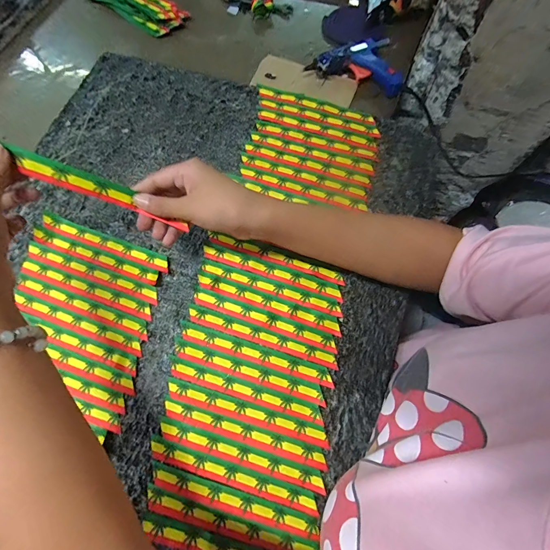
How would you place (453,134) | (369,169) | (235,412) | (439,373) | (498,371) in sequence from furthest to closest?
(453,134), (369,169), (235,412), (439,373), (498,371)

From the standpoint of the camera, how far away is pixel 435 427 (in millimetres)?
229

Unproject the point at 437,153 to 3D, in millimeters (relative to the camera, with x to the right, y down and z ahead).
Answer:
(227, -170, 445)

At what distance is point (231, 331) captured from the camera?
1.191 ft

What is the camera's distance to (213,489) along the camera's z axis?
1.023ft

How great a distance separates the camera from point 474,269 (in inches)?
11.66

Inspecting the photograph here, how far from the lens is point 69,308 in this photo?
0.372m

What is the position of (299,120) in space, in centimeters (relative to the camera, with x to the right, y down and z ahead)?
(3.5, -21.9, 45.2)

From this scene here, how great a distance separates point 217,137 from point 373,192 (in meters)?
0.231

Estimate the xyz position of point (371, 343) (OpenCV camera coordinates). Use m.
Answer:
(0.111, 0.079, 0.367)

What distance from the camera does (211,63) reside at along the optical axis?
1.736ft

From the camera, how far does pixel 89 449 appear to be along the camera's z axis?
220 millimetres

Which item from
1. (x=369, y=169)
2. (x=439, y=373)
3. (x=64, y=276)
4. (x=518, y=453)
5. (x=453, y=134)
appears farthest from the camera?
(x=453, y=134)

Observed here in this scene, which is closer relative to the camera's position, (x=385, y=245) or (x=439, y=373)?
(x=439, y=373)

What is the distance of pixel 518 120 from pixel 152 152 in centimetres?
50.3

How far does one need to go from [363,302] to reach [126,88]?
466 mm

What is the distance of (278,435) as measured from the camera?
0.329m

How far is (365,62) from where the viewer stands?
479 mm

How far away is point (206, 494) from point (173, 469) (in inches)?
1.60

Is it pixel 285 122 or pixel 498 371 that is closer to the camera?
pixel 498 371

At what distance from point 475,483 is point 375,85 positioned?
0.510 m

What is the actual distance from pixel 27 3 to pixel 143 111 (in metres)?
0.327

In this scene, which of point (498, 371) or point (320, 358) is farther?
point (320, 358)
